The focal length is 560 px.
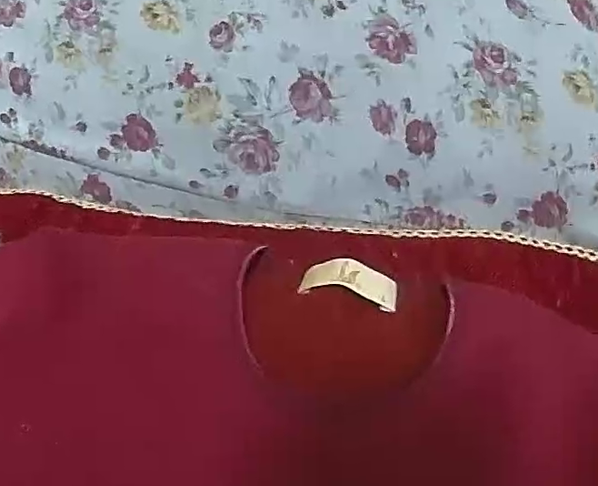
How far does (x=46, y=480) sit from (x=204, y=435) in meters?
0.060

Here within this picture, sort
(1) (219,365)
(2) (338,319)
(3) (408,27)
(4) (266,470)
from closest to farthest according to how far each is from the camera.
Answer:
(4) (266,470), (1) (219,365), (2) (338,319), (3) (408,27)

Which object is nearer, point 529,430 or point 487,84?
point 529,430

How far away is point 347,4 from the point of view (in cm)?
31.5

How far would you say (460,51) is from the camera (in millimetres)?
312

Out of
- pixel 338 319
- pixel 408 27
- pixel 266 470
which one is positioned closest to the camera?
pixel 266 470

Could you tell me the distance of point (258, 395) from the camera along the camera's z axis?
21.3 cm

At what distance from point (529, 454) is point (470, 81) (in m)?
0.213

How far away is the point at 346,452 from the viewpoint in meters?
0.191

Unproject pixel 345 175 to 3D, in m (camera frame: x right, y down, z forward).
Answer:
(0.029, -0.041, 0.338)

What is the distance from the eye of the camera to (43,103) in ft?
1.134

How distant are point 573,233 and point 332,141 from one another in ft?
0.529

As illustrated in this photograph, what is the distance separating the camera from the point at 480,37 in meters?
0.310

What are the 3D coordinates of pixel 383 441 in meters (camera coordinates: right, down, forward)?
(0.033, 0.071, 0.196)

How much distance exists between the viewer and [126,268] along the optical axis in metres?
0.268

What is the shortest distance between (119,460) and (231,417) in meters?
0.046

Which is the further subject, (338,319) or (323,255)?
(323,255)

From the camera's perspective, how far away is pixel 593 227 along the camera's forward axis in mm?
322

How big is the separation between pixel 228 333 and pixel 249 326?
0.012 m

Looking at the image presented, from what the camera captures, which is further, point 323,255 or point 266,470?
point 323,255

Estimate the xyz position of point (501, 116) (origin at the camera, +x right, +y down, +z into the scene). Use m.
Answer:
(0.122, -0.079, 0.315)

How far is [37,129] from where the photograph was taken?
1.149 feet

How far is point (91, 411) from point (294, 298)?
0.113 m
